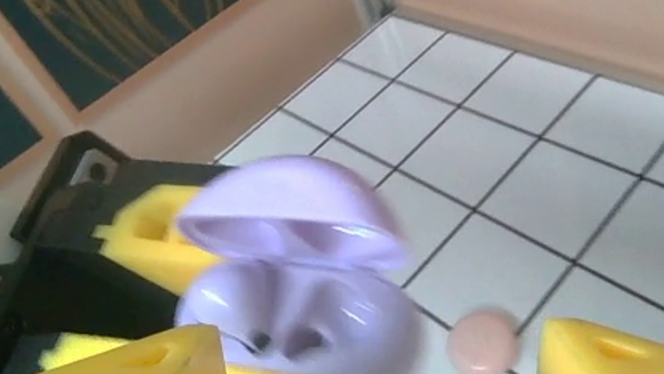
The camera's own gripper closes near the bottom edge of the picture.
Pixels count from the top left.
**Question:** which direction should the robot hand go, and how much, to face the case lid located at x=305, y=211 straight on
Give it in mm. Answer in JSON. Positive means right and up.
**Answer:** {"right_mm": -13, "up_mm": 7}

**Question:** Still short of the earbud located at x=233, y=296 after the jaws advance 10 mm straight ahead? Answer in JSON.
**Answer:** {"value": true}

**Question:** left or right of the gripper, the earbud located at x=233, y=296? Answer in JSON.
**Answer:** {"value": "left"}

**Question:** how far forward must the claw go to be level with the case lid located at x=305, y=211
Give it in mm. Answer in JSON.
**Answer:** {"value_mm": 27}

